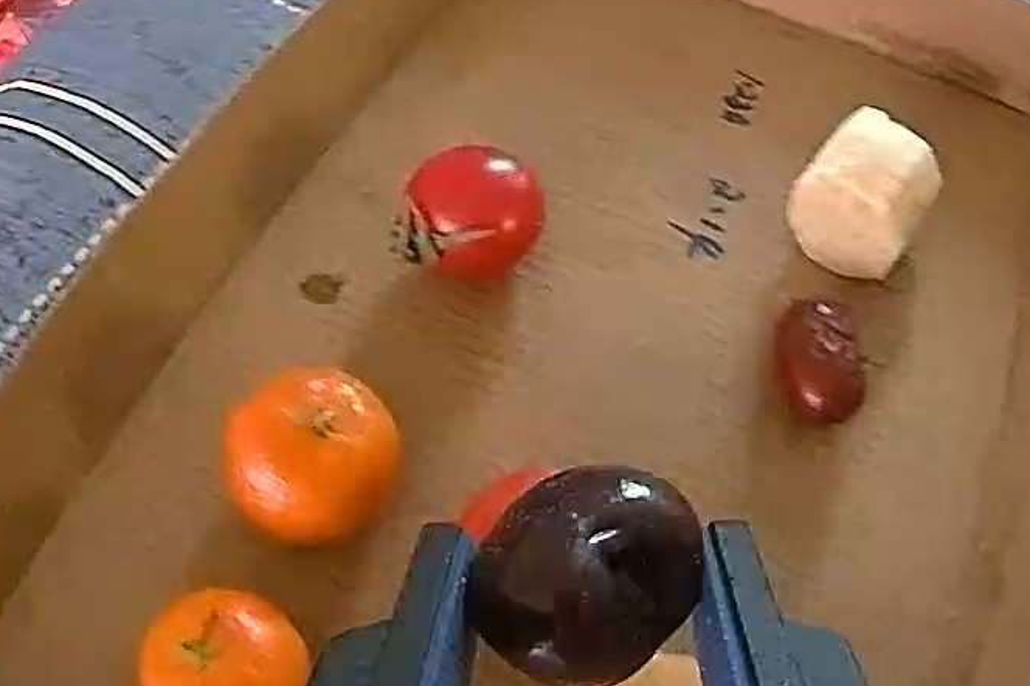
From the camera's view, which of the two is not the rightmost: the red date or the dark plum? the dark plum
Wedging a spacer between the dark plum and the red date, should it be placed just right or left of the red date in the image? left
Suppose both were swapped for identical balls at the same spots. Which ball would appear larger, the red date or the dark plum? the dark plum
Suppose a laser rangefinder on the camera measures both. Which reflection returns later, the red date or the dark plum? the red date
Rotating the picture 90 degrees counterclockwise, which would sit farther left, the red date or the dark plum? the red date
